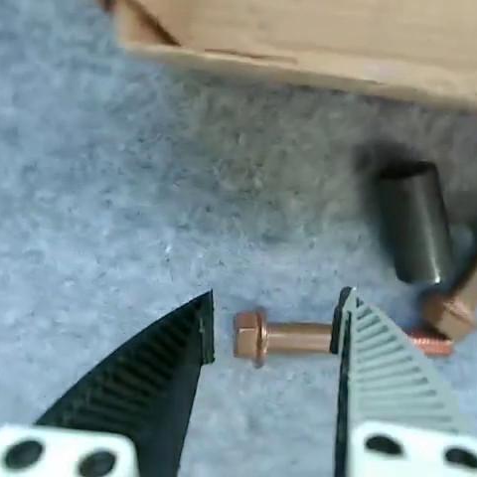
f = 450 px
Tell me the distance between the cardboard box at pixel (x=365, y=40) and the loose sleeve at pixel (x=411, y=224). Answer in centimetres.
Around 5.1 centimetres
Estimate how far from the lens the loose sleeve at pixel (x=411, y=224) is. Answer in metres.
Around 0.127 metres
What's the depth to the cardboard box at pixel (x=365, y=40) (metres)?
Around 0.117 metres
